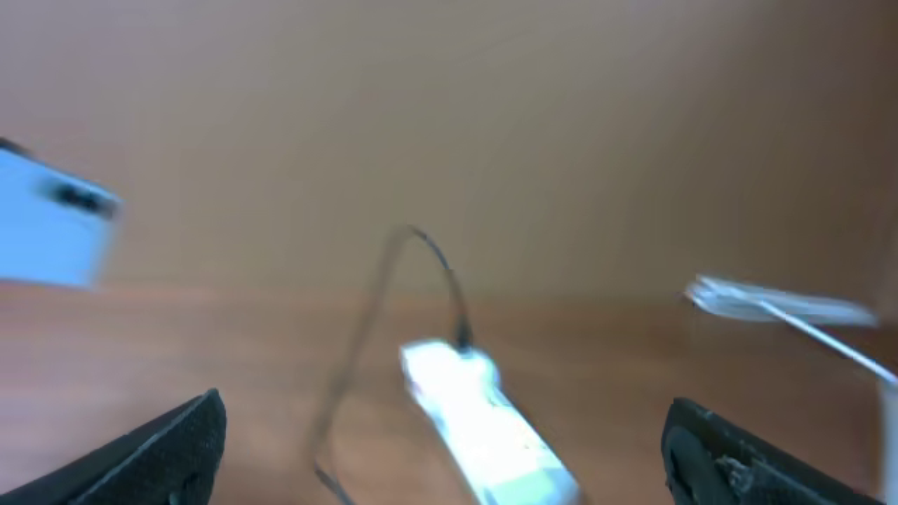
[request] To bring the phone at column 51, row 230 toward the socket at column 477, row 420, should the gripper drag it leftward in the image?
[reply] No.
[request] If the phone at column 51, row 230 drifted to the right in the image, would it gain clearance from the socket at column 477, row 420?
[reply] No.
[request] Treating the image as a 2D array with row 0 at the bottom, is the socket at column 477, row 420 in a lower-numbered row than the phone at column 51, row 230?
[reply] Yes.
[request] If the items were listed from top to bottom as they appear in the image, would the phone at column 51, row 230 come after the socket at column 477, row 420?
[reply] No.
